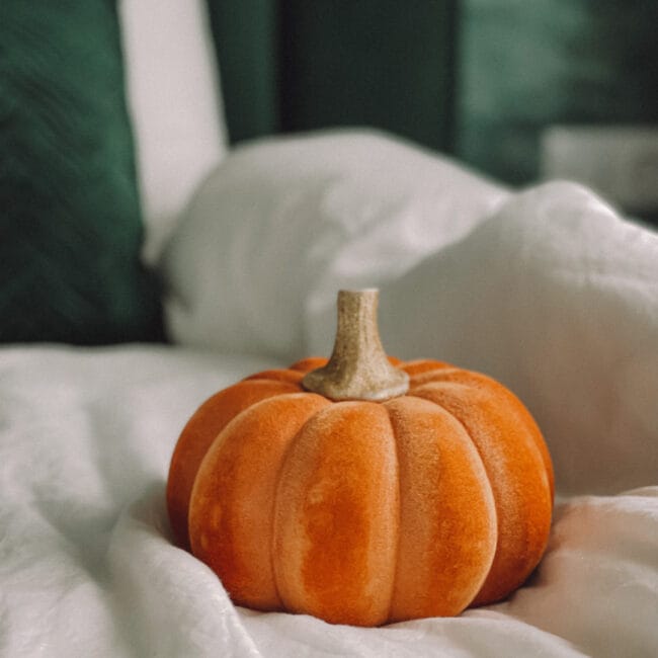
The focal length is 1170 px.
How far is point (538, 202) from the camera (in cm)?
68.5
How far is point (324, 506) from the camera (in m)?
0.47
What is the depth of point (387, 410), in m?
0.51
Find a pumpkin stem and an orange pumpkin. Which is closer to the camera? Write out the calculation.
Pumpkin stem: pixel (357, 355), depth ~ 52.8 cm
Orange pumpkin: pixel (364, 485), depth ~ 46.9 cm
Comparison: 46.9 < 52.8
Answer: orange pumpkin
